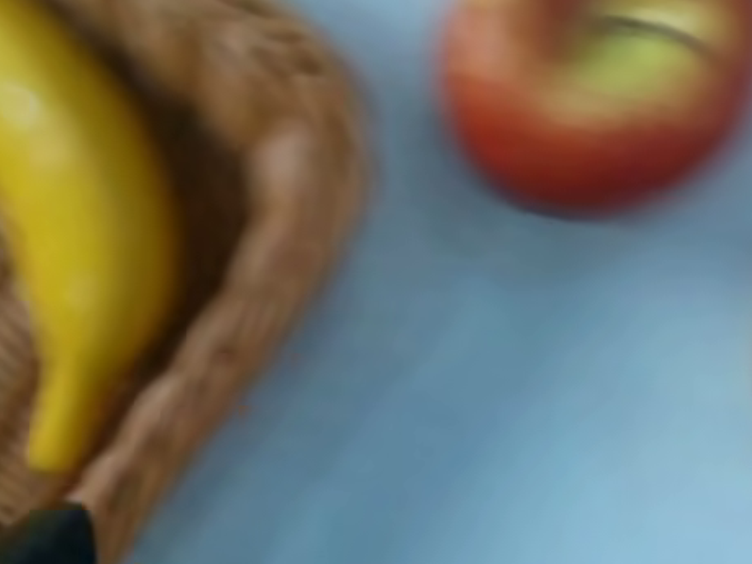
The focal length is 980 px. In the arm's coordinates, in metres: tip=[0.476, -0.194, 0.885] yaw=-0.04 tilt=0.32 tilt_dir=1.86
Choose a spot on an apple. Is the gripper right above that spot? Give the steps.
Apple: pixel (602, 38)
Spot straight below the gripper: (520, 335)
Gap right in the picture ≈ 0.019 m
Gap up in the picture ≈ 0.074 m
Picture right, in the arm's axes = (cos(yaw), sin(yaw)) = (cos(-0.04), sin(-0.04)) = (0.999, -0.040)
Picture up, in the arm's axes = (-sin(yaw), cos(yaw)) = (0.040, 0.999)
Move = gap right × picture right + gap up × picture up = 0.019 × (0.999, -0.040) + 0.074 × (0.040, 0.999) = (0.022, 0.073) m
Goal = tip + move = (0.476, -0.194) + (0.022, 0.073) = (0.498, -0.121) m
Length of the move = √(0.022² + 0.073²) = 0.076 m
Lined up (within 0.02 m)? 0.076 ≥ 0.02, so no
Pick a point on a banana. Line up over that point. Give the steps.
Banana: pixel (56, 193)
Spot straight below the gripper: (520, 335)
Gap right in the picture ≈ -0.112 m
Gap up in the picture ≈ 0.042 m
Picture right, in the arm's axes = (cos(yaw), sin(yaw)) = (cos(-0.04), sin(-0.04)) = (0.999, -0.040)
Picture up, in the arm's axes = (-sin(yaw), cos(yaw)) = (0.040, 0.999)
Move = gap right × picture right + gap up × picture up = -0.112 × (0.999, -0.040) + 0.042 × (0.040, 0.999) = (-0.110, 0.046) m
Goal = tip + move = (0.476, -0.194) + (-0.110, 0.046) = (0.366, -0.148) m
Length of the move = √((-0.110)² + 0.046²) = 0.119 m
Lined up before the move (within 0.02 m)? 0.119 ≥ 0.02, so no
